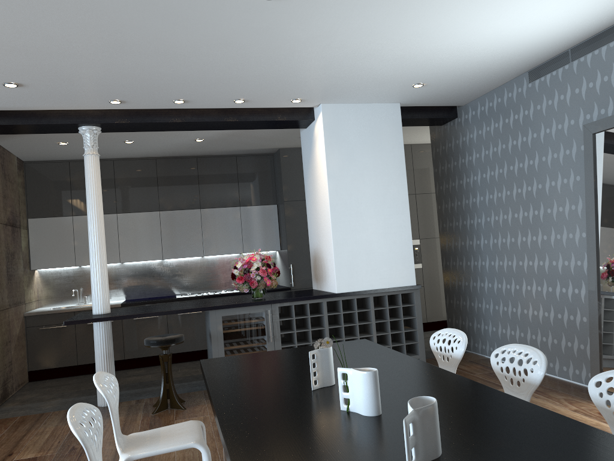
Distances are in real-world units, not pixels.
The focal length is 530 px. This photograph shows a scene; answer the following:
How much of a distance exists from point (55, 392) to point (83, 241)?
2232mm

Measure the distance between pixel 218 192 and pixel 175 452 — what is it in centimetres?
475

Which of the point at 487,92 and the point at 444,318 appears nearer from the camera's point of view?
the point at 487,92

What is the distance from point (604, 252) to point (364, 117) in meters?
2.77

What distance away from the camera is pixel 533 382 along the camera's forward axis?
2540 mm

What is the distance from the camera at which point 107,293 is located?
18.2ft

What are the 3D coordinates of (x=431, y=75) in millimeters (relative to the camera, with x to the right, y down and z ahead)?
(1196, -1490, 5112)

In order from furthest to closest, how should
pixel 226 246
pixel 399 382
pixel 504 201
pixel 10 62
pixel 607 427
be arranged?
pixel 226 246
pixel 504 201
pixel 10 62
pixel 607 427
pixel 399 382

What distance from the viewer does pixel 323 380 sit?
261 cm

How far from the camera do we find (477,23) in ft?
13.0

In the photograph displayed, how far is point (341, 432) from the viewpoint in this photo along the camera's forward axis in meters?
1.94

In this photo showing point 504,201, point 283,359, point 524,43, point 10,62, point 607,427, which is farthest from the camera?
point 504,201

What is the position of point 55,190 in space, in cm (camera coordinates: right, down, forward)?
(-357, -57, 755)

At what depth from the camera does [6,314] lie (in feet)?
20.5

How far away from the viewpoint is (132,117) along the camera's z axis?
556 cm

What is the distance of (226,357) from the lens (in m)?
3.61

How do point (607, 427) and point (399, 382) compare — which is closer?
point (399, 382)

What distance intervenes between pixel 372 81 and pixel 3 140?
14.3 ft

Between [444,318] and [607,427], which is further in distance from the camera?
[444,318]

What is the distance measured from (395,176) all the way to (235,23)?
2867 millimetres

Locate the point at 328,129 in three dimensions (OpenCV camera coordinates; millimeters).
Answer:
(232, -1094, 5791)

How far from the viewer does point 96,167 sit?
5.59 metres

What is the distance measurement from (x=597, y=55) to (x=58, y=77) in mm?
4450
